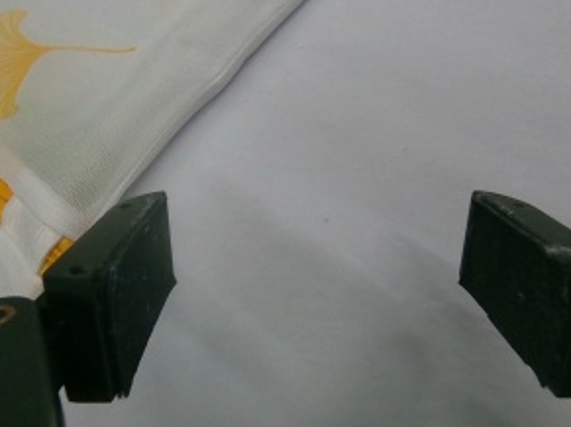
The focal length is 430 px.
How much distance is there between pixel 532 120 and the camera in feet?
0.483

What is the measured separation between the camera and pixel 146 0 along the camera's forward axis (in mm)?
187

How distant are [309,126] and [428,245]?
61mm

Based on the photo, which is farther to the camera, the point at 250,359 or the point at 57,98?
the point at 57,98

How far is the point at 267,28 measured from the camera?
17.3 centimetres

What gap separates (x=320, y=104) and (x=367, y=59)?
0.089 ft

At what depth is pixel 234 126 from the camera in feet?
0.530

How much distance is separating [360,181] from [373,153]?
1.2cm

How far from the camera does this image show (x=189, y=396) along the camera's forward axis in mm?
130

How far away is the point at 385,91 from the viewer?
0.160m

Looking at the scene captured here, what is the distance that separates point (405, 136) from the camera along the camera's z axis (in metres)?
0.153

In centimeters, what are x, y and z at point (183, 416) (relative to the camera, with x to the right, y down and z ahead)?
(-3.0, 6.0, 12.8)

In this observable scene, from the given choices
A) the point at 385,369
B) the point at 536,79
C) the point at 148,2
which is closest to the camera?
the point at 385,369

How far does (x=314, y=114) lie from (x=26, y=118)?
4.47 inches

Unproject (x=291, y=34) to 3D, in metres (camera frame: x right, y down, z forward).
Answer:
(0.003, -0.074, 0.174)

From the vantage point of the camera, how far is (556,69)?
15.3 cm

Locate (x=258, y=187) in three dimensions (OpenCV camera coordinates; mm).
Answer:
(-10, -10, 153)

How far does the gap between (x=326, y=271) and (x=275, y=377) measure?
3.6 centimetres

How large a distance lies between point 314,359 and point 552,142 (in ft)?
0.355

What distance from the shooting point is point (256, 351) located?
0.134 metres

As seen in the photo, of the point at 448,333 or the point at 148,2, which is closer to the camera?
the point at 448,333

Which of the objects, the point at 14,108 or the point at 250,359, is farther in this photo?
the point at 14,108

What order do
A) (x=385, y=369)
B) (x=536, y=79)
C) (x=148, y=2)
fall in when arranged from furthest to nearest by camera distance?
(x=148, y=2), (x=536, y=79), (x=385, y=369)
